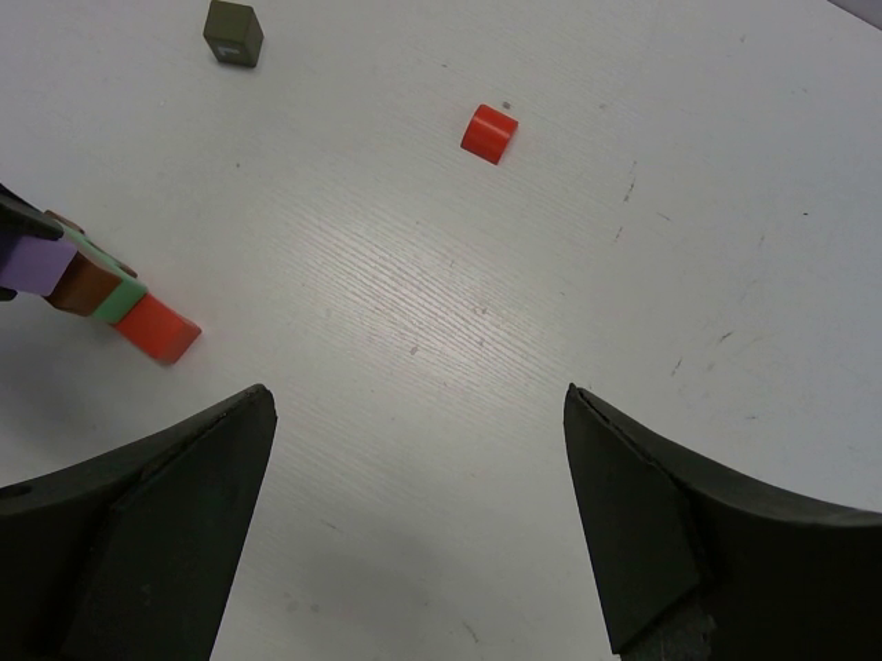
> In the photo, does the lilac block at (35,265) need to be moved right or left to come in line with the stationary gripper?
right
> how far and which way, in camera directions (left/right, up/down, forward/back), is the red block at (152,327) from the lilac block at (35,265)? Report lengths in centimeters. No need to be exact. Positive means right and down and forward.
1, 3, 8
